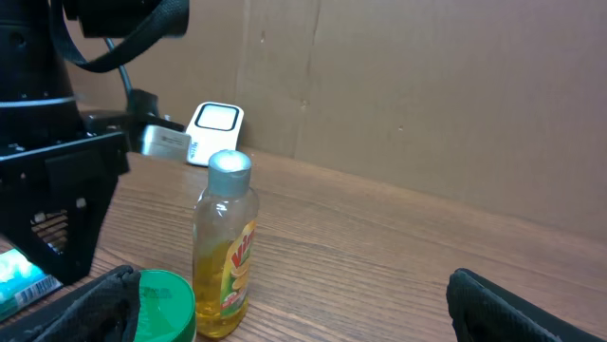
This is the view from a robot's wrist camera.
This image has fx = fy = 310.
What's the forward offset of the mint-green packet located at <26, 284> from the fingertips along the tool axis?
About 12.3 cm.
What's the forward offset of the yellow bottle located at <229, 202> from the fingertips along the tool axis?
About 12.1 cm.
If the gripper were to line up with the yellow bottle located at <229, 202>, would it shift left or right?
Left.
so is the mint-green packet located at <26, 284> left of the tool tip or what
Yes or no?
Yes.
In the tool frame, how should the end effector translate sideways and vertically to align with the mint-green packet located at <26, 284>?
23.5 cm left, then 12.6 cm down.
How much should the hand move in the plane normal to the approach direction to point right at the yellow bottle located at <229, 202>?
5.2 cm left, then 4.3 cm down.
